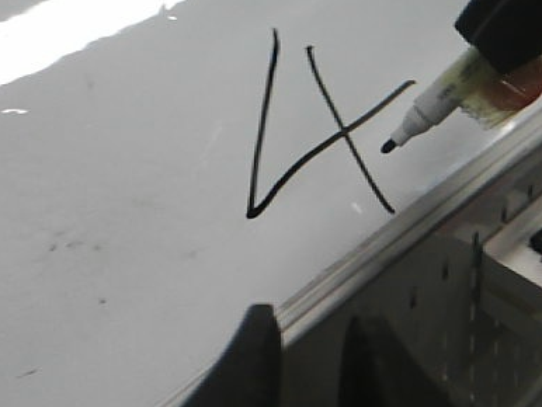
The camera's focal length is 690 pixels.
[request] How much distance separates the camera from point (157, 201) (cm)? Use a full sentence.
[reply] Point (157, 201) is at a depth of 35.0 cm.
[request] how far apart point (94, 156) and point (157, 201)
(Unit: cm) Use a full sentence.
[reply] distance from point (94, 156) to point (157, 201) is roughly 3.8 cm
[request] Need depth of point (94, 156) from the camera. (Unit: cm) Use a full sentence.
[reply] From where the picture was taken, point (94, 156) is about 34.6 cm away.
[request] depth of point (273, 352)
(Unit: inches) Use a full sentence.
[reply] The camera is separated from point (273, 352) by 3.8 in.
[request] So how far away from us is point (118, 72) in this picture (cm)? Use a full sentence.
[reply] The range from the camera to point (118, 72) is 36.3 cm.
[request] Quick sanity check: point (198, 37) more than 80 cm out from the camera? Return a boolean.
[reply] false
